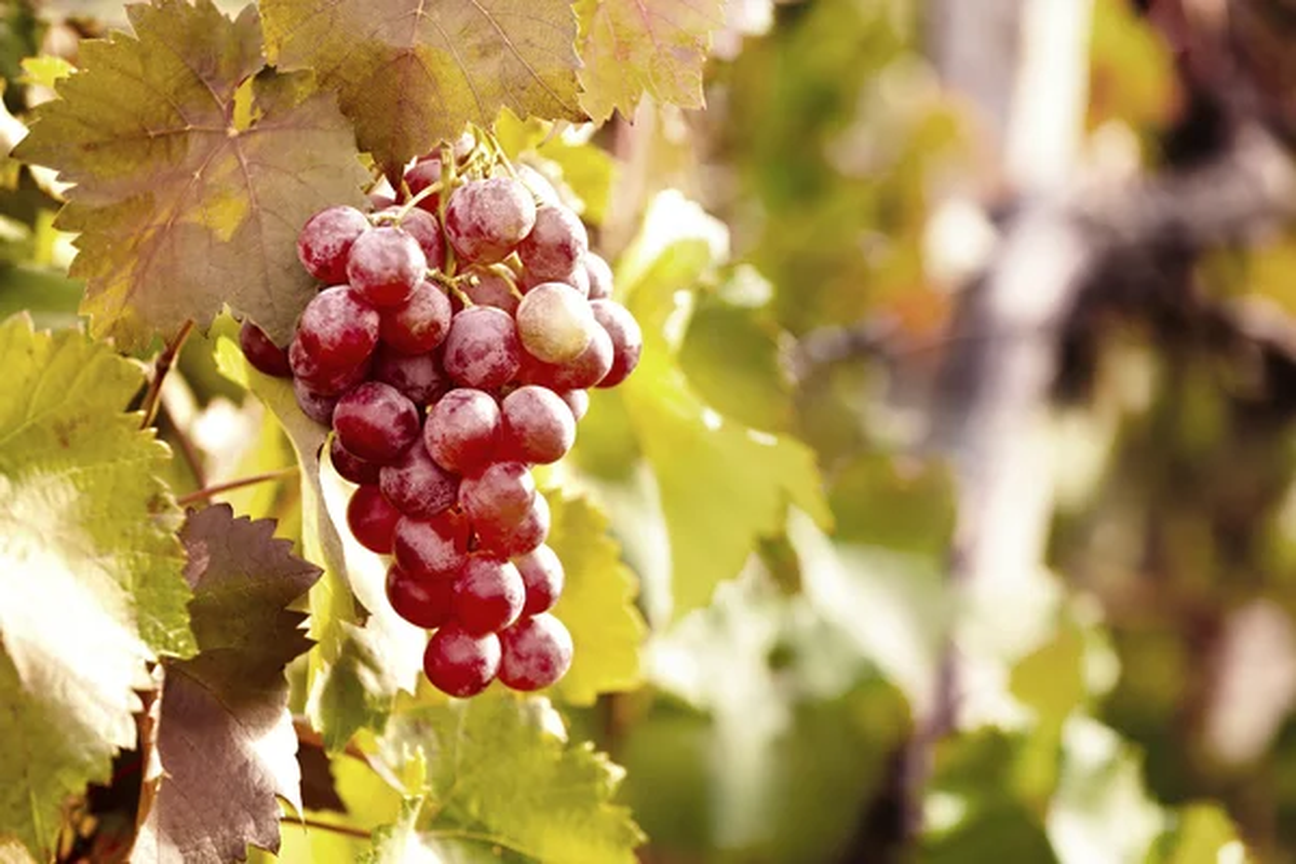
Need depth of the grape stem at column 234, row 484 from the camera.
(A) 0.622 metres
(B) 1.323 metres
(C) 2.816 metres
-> (A) 0.622 metres
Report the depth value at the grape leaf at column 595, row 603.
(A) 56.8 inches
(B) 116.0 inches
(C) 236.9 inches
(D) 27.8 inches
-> (D) 27.8 inches
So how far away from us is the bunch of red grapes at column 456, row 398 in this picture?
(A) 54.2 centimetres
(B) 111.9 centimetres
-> (A) 54.2 centimetres
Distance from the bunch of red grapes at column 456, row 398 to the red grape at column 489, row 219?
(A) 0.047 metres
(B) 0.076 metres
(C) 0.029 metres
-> (A) 0.047 metres
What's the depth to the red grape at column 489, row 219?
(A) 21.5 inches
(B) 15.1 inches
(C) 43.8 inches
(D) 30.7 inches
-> (A) 21.5 inches
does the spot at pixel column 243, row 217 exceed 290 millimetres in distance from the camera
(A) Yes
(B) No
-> (A) Yes
